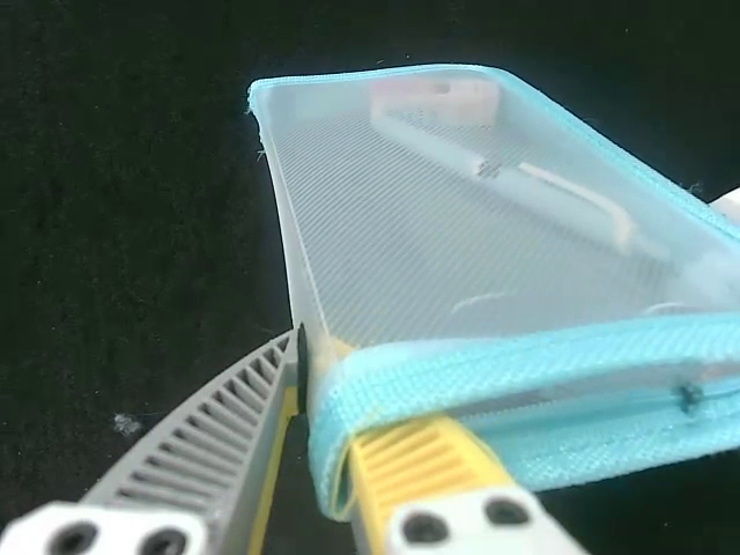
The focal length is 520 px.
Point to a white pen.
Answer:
(544,186)

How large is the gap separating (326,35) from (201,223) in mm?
129

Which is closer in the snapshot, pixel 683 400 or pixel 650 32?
pixel 683 400

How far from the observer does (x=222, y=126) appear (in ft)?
0.933

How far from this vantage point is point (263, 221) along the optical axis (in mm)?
271

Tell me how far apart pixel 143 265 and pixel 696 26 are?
0.332 metres

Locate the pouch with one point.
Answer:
[464, 254]

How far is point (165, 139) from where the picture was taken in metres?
0.283

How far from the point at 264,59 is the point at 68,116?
0.362ft

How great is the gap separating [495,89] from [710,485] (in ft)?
0.708

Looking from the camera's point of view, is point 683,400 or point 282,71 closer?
point 683,400

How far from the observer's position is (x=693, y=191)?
10.88 inches

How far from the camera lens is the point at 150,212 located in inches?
10.73

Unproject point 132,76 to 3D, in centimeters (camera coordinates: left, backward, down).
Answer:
(12.5, -29.3, -10.7)

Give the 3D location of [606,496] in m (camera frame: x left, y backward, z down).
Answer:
(-0.113, -0.240, 0.103)

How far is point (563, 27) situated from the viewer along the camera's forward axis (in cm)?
29.8

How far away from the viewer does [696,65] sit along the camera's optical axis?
292 mm

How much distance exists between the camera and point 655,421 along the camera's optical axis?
0.411 ft

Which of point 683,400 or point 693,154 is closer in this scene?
point 683,400
